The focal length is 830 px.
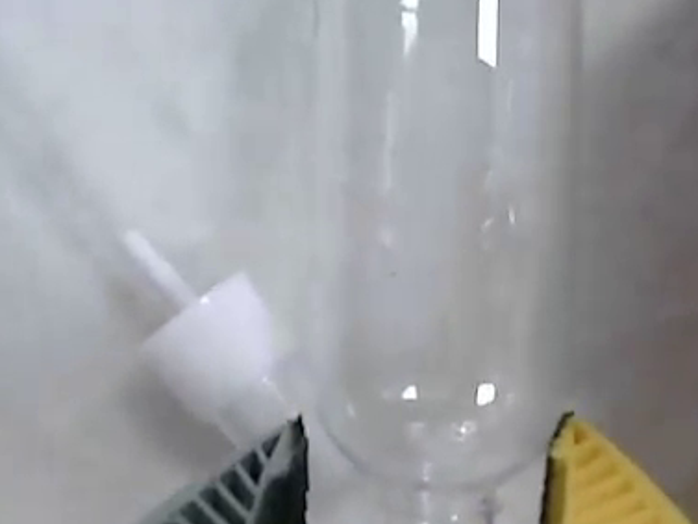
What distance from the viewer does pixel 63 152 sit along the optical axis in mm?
172

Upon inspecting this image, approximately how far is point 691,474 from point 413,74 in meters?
0.094

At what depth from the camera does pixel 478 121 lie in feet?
0.532

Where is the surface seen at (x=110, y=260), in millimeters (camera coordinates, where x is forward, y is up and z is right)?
(168, 0, -48)

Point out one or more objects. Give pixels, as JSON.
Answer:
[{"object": "clear bottle", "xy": [443, 208]}]

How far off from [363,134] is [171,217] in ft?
0.137

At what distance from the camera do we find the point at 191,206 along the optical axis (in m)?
0.169

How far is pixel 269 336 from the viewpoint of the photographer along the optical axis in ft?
0.533

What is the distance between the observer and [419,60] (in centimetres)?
16.4

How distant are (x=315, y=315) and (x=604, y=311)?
5.7 cm

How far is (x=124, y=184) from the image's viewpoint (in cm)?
17.0

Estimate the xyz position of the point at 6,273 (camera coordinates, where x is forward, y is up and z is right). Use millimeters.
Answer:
(169, -2, -68)

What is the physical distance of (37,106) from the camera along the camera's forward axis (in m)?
0.174

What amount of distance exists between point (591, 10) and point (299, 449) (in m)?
0.107

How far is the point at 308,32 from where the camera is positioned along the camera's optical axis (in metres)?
0.172
